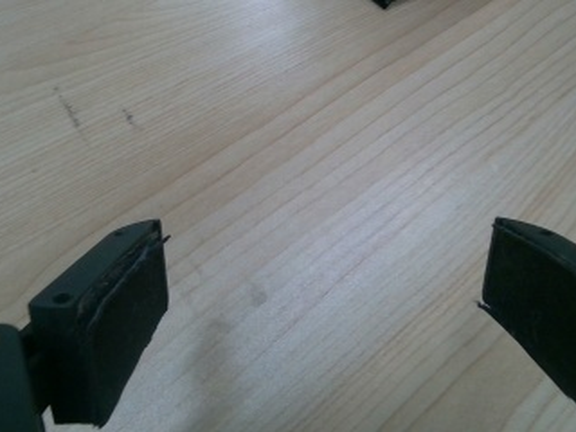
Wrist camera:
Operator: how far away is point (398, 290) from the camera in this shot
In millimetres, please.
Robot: I'd estimate 140mm.
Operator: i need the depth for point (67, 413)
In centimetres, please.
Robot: Close to 6.7cm.
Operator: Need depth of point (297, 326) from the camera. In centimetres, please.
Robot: That's 13.4cm.
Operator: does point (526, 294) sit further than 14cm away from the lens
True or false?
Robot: False
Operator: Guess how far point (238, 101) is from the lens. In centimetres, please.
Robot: 17.9cm from the camera.
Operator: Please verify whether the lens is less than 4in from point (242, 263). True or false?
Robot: False
